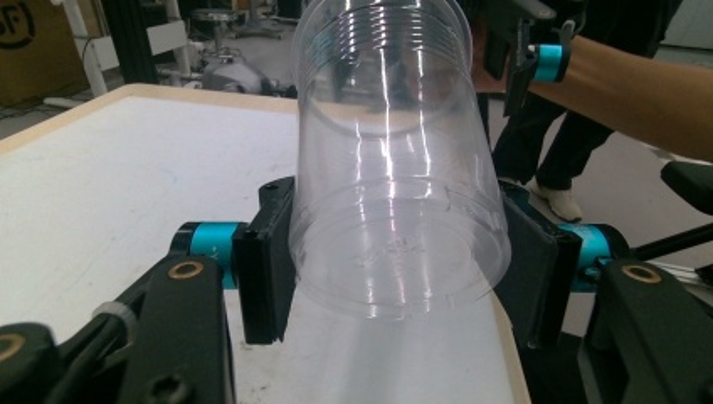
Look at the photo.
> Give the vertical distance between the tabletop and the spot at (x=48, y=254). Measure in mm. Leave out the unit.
0
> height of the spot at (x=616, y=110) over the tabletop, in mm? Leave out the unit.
122
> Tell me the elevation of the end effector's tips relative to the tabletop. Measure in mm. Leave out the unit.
137
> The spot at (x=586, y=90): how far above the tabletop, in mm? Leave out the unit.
135
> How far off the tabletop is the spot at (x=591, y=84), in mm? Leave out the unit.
140
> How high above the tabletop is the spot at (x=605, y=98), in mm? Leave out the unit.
130
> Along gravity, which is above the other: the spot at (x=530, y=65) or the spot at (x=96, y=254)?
spot at (x=530, y=65)
